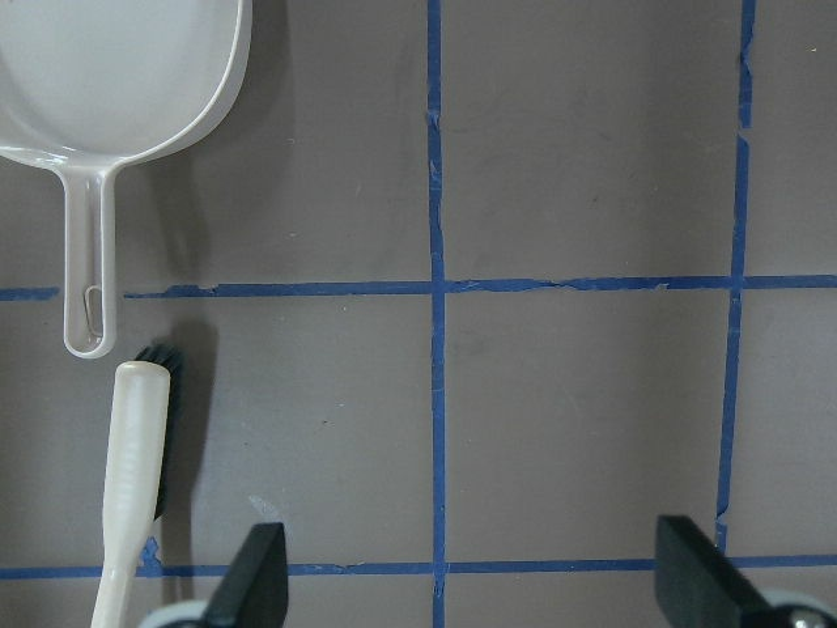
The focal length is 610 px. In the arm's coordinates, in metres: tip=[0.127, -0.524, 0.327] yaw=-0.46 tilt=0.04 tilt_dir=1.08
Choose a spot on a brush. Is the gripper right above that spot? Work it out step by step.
Brush: at (132, 484)
Where the gripper would land: (437, 356)
Offset right in the picture ~ -0.228 m
Offset up in the picture ~ -0.083 m
Picture right, in the arm's axes = (cos(yaw), sin(yaw)) = (cos(-0.46), sin(-0.46)) = (0.896, -0.444)
Picture up, in the arm's axes = (-sin(yaw), cos(yaw)) = (0.444, 0.896)
Move = offset right * picture right + offset up * picture up = -0.228 * (0.896, -0.444) + (-0.083) * (0.444, 0.896) = (-0.241, 0.027) m
Goal = tip + move = (0.127, -0.524) + (-0.241, 0.027) = (-0.114, -0.497) m
Distance to move = sqrt((-0.241)**2 + 0.027**2) = 0.243 m
Lined up (within 0.02 m)? 0.243 >= 0.02, so no
